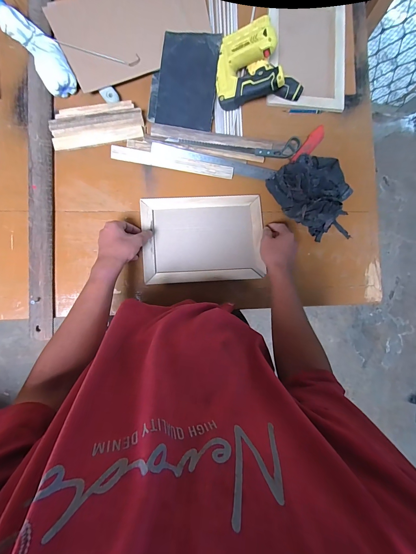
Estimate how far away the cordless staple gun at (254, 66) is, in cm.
60.9
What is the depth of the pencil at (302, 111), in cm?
68.4
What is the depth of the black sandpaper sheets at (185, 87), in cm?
62.7
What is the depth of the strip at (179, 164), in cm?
63.4
